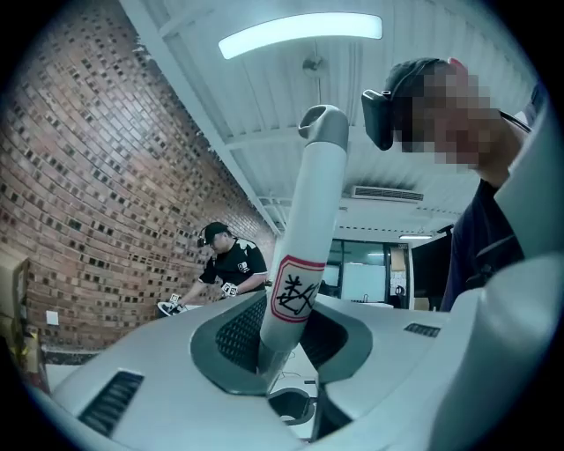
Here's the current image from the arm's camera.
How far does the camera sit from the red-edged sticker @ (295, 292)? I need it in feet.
0.2 feet.
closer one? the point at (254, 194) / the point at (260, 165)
The point at (260, 165).
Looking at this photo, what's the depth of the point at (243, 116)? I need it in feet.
4.9 feet.
